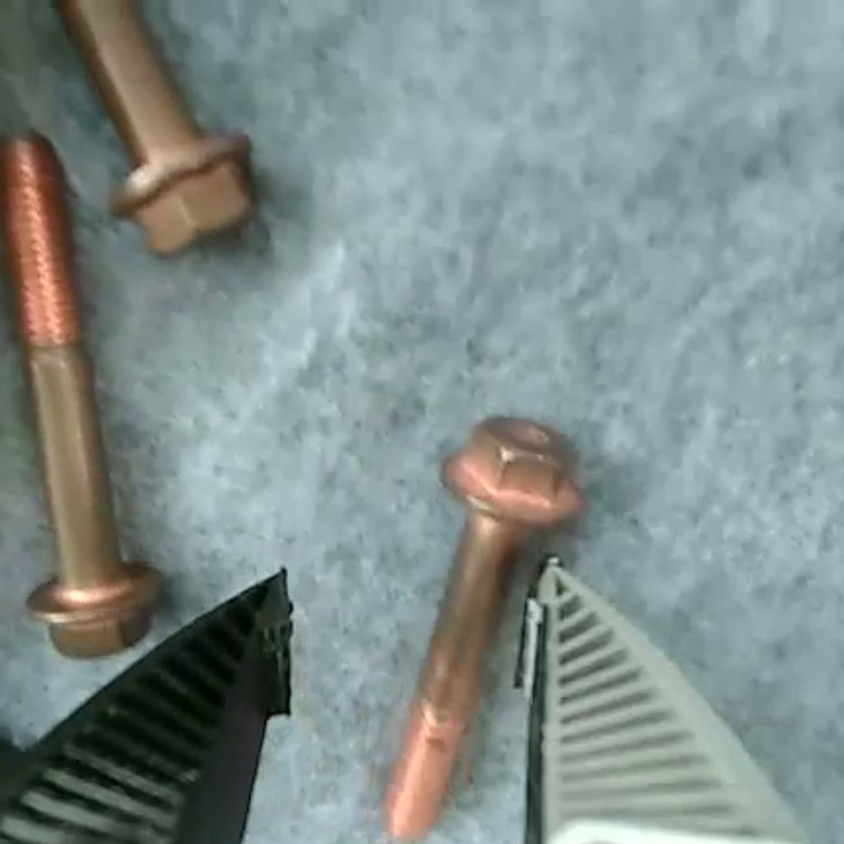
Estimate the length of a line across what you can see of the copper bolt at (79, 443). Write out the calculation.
Physical span: about 7.4 cm
Edges: (53, 147), (99, 654)
Span in pixels = sqrt((99 - 53)^2 + (654 - 147)^2) = 509 px
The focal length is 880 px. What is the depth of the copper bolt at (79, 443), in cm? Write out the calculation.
Distance from the camera = focal length * physical span / span in pixels = 880 * 7.4 / 509 = 12.8 cm
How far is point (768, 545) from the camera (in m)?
0.134
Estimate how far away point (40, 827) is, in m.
0.082
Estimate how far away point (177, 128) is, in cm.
11.3
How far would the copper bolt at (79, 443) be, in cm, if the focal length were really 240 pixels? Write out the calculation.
Distance from the camera = focal length * physical span / span in pixels = 240 * 7.4 / 509 = 3.5 cm
